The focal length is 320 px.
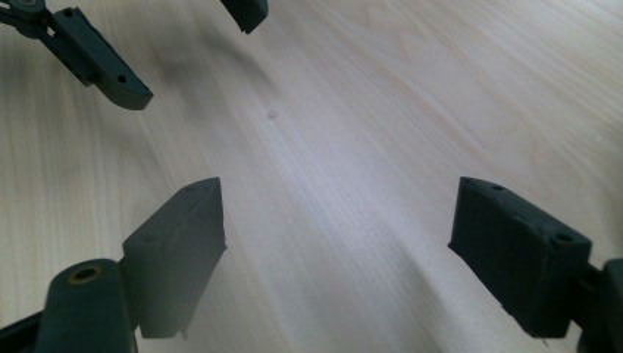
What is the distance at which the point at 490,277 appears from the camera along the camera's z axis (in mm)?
84

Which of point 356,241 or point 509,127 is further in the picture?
point 509,127

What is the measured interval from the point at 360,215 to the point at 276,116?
0.238ft

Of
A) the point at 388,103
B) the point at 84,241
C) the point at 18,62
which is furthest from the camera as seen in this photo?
the point at 18,62

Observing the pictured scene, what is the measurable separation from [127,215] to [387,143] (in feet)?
0.431

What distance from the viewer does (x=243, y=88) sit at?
0.188m

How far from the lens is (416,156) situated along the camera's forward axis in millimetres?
156

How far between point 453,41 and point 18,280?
10.12 inches

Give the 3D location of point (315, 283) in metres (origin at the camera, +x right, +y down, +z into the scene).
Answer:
(0.002, 0.044, 0.130)

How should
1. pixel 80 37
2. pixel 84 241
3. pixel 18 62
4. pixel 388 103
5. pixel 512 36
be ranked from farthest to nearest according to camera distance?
pixel 18 62, pixel 512 36, pixel 388 103, pixel 84 241, pixel 80 37

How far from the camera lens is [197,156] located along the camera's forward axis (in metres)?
0.166

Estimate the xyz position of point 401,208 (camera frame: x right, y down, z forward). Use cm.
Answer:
(4.1, 1.4, 14.3)

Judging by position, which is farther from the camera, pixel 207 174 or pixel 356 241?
pixel 207 174

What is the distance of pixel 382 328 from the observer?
4.70 inches

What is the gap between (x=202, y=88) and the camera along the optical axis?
191mm

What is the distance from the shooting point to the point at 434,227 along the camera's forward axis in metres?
0.138

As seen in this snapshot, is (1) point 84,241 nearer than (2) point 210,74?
Yes

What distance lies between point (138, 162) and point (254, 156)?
2.43 inches

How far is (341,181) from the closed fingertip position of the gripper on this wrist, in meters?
0.040

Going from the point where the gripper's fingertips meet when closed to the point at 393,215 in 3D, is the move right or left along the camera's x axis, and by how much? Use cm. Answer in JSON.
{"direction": "right", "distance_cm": 2.8}

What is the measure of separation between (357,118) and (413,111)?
3.0 cm

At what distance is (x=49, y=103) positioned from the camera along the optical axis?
195 millimetres

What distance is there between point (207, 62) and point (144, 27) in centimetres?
7.0

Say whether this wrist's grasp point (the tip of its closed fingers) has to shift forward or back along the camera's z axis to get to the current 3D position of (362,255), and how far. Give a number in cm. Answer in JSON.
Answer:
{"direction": "forward", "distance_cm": 2.2}

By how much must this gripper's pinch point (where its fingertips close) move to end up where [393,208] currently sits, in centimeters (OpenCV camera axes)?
(2.8, 0.8, 3.1)

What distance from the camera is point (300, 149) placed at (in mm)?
163

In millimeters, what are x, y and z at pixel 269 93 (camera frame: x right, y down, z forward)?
(-24, -48, 185)
